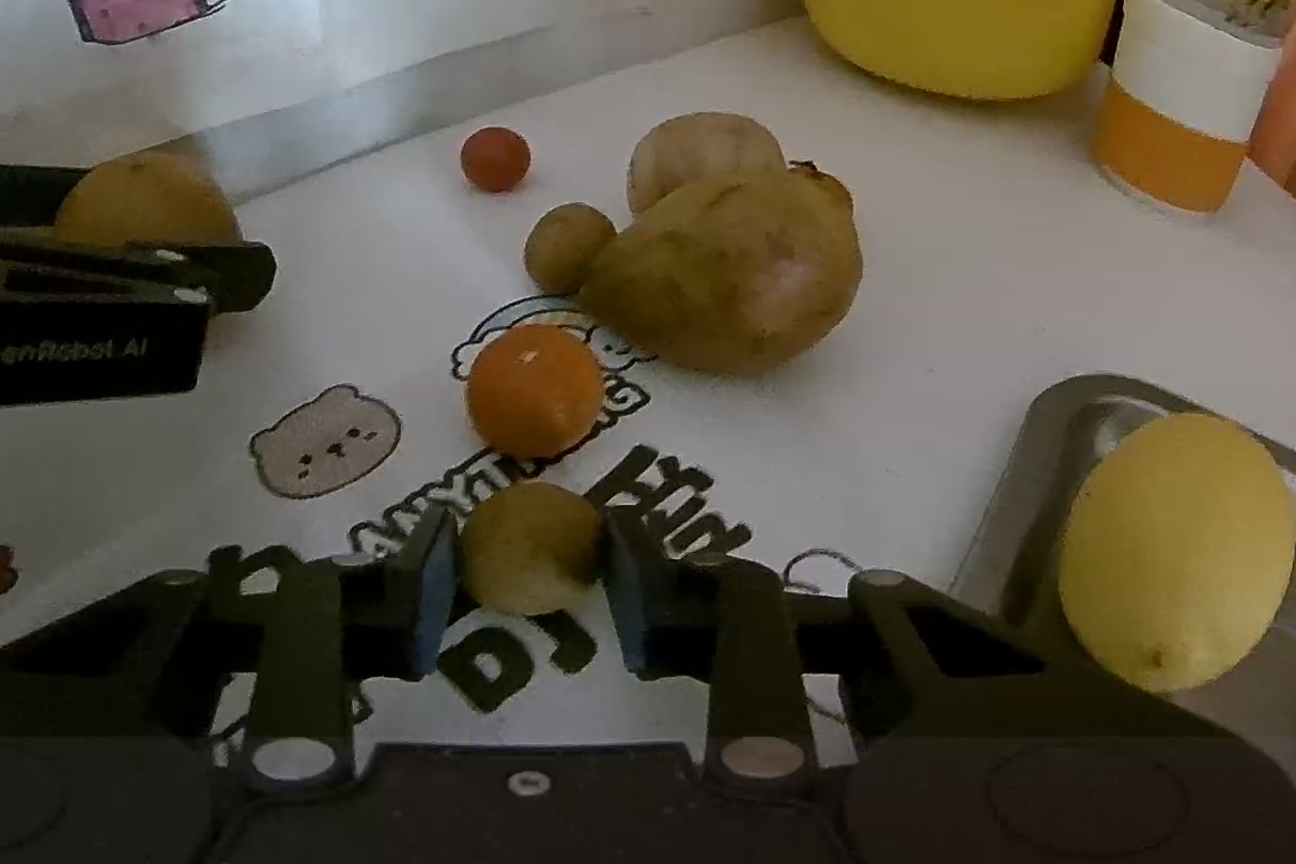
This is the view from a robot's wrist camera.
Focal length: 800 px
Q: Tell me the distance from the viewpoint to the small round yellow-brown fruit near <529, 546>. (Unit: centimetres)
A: 13.0
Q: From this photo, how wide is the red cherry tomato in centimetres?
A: 2.6
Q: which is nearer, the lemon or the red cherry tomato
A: lemon
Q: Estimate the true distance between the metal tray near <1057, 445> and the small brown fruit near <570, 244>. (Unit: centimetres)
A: 14.6
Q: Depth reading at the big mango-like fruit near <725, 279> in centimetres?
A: 18.5
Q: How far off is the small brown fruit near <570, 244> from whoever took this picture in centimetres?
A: 22.8
